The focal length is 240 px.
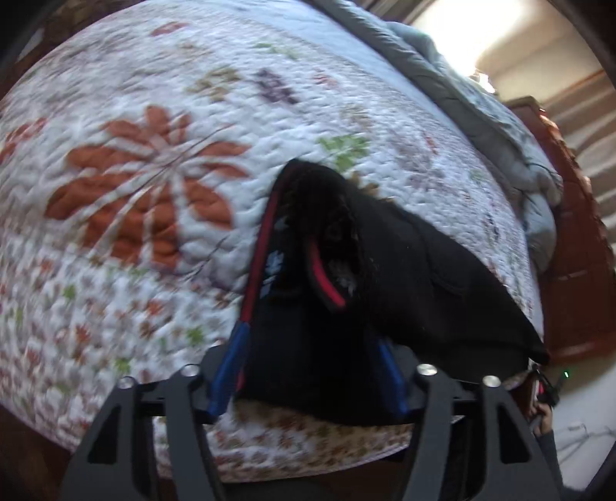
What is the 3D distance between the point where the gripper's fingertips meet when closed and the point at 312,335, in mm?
40

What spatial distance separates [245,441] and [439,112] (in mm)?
1023

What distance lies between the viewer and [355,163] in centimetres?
28.0

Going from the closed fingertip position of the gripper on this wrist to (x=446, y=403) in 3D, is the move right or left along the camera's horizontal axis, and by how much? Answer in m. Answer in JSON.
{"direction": "right", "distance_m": 0.042}

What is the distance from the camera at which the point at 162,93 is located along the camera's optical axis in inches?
6.69

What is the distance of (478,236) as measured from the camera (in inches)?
16.42

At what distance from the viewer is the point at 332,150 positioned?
26.6 centimetres

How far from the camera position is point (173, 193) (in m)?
0.16

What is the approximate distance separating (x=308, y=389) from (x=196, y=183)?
18.1 centimetres

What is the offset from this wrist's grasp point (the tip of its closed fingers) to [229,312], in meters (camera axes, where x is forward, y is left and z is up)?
(0.029, 0.055, -0.001)

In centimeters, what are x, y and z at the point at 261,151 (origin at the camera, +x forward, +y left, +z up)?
(20.9, 4.4, 10.8)

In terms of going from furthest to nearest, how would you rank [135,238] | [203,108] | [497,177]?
[497,177] → [203,108] → [135,238]

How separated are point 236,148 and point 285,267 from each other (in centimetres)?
12.1

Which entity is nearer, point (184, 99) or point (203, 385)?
point (203, 385)

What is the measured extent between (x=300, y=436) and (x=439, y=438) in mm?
153

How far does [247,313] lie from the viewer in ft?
0.52

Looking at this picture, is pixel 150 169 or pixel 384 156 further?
pixel 384 156

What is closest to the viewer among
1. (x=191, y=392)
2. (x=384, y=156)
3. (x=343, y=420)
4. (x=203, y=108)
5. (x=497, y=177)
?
(x=191, y=392)

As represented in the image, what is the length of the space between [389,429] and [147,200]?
0.31m

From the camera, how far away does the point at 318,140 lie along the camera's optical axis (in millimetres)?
257

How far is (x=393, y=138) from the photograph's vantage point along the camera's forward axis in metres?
0.35

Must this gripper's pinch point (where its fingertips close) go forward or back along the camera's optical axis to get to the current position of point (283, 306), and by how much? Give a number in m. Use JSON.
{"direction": "forward", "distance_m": 0.040}

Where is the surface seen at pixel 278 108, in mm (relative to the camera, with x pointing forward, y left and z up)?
(241, 35, 187)

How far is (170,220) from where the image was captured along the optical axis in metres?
0.15

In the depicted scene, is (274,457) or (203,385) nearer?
(203,385)

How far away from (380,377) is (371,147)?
0.32 meters

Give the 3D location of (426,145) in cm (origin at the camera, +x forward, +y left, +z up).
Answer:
(43.1, -26.4, 26.1)
